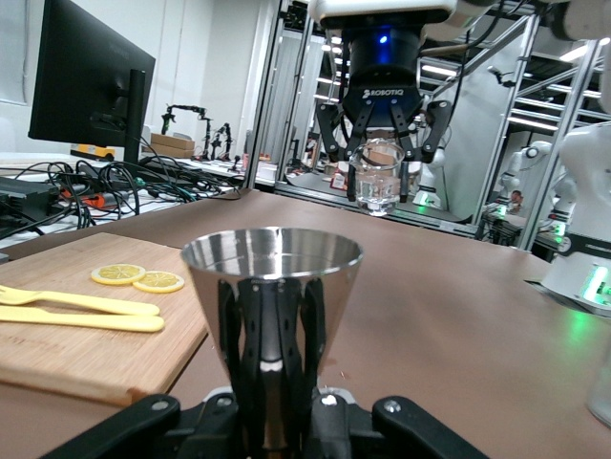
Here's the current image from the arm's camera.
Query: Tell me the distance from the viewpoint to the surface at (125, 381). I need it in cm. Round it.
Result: The depth is 27 cm.
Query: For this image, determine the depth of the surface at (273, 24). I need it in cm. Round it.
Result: 146 cm, roughly.
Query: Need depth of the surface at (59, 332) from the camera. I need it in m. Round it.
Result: 0.30 m, roughly.
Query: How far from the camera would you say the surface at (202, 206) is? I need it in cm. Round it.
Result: About 104 cm from the camera.
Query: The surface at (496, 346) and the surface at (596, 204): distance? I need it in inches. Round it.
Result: The distance is about 20 in.
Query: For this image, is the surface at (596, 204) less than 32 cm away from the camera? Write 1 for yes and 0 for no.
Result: 0
